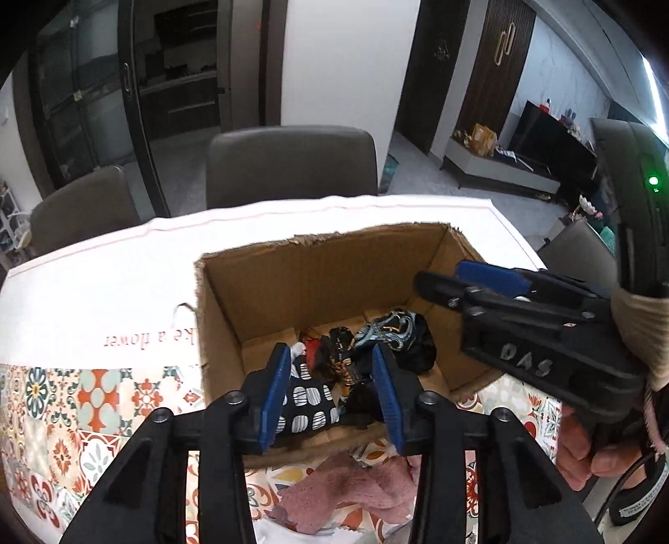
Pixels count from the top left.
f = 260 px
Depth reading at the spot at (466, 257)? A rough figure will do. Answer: 0.22 m
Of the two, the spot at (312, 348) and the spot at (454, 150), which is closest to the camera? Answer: The spot at (312, 348)
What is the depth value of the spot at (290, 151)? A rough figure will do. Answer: 0.47 m
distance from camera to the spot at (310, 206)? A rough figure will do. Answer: 0.46 m
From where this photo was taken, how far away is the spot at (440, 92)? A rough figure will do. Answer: 1.94 m
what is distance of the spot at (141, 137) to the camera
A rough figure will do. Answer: 0.87 m
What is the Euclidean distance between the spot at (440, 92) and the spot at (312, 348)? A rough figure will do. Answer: 2.91 m
